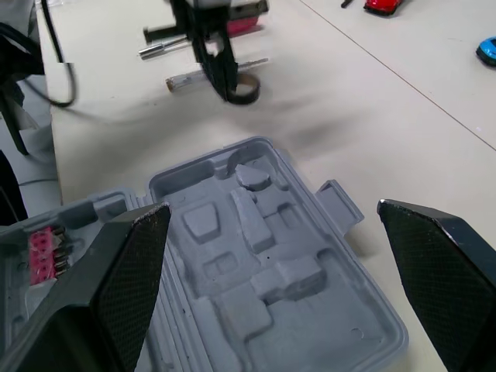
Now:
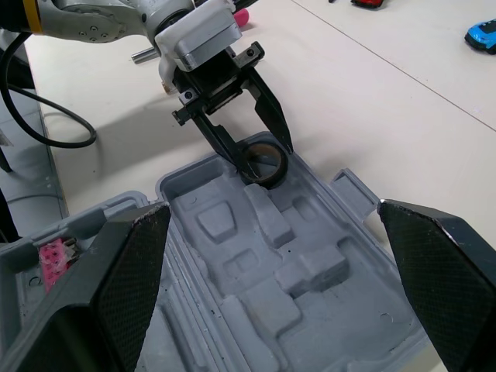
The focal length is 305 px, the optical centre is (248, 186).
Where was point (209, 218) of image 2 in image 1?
[194, 219]
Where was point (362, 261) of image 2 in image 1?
[339, 273]
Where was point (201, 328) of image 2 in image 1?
[173, 326]
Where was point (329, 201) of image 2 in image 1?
[314, 211]
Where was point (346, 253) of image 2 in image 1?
[325, 265]
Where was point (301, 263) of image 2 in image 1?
[278, 271]
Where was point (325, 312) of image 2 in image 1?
[295, 321]
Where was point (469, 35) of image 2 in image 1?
[480, 49]
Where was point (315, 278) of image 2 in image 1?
[289, 287]
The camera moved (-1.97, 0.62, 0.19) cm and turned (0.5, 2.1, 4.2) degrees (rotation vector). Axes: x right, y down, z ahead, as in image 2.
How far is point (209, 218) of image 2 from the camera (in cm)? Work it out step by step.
In image 1: (194, 219)
Lens distortion: small
With the camera's turn undone = (194, 219) rotated by (-0.5, -2.1, -4.2) degrees = (185, 226)
Disparity in x = 185 - 209 = -24 px
Pixels from centre = 185 - 248 = -63 px
Depth = (focal length * move right - pixels from centre * move ahead) / disparity = (305 * (-1.97) - (-63) * 0.19) / (-24) = (-600.85 - (-11.97)) / (-24) = -588.88 / (-24) = 24.5 cm
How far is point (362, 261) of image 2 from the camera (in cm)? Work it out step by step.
In image 1: (339, 273)
Lens distortion: small
With the camera's turn undone = (339, 273) rotated by (-0.5, -2.1, -4.2) degrees = (333, 269)
Disparity in x = 333 - 362 = -29 px
Pixels from centre = 333 - 248 = 85 px
Depth = (focal length * move right - pixels from centre * move ahead) / disparity = (305 * (-1.97) - 85 * 0.19) / (-29) = (-600.85 - 16.15) / (-29) = -617 / (-29) = 21.3 cm
